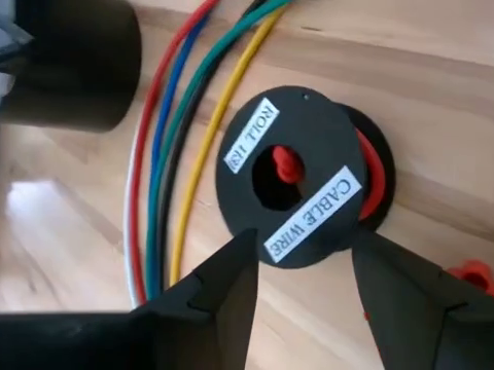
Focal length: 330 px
Which way should the wrist shift in the image, right or left, to go from hovering above the spool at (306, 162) to hovering above the dark cylinder at (73, 77)?
left
Held up as a printed transparency and seen from its reverse side, which side of the spool would the dark cylinder at (73, 77) be on, left or right?
right
Advising a photographer using on-camera flash on two matching objects: which risks being overexposed, the spool or the dark cylinder at (73, 77)?
the spool
If rows were numbered upward starting from the bottom edge, which of the dark cylinder at (73, 77) or the spool would be in a lower-numbered row?
the spool
For which would a laser rangefinder at the camera measure a shorter light flight time: the spool or the dark cylinder at (73, 77)?
the spool
